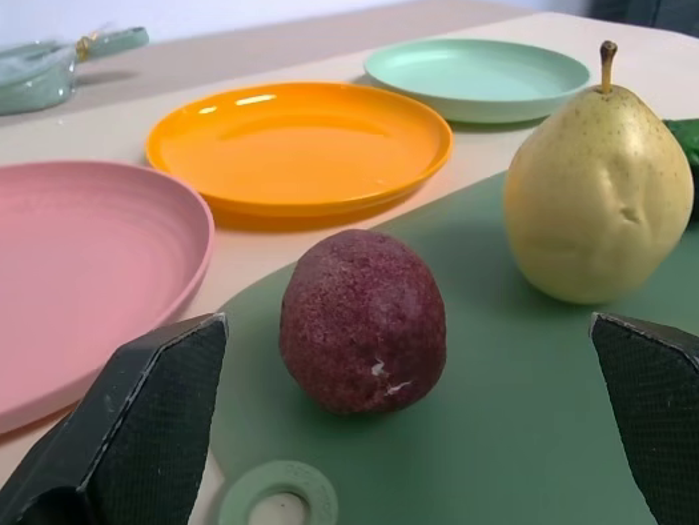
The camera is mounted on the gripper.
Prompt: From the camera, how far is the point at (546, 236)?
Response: About 19.5 cm.

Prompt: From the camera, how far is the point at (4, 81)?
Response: About 45.1 cm.

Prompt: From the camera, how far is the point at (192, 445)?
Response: About 8.2 cm.

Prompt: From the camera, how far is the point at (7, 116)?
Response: About 44.2 cm.

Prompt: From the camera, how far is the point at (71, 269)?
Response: About 25.1 cm.

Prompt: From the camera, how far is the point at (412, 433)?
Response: About 17.2 cm.

